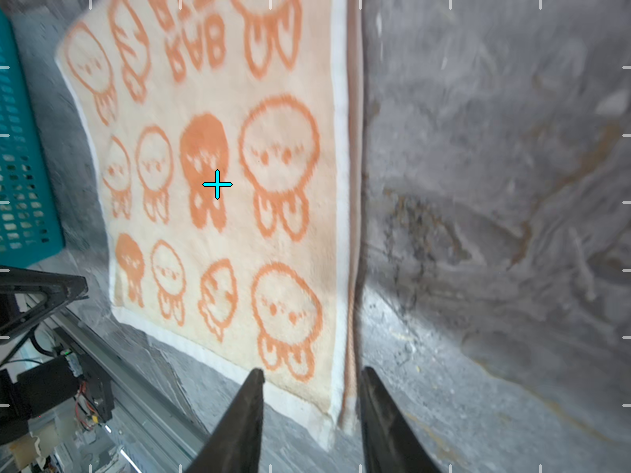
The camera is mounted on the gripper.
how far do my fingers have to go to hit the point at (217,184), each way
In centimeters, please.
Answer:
Left 5.6 cm, then up 3.9 cm, then forward 9.7 cm
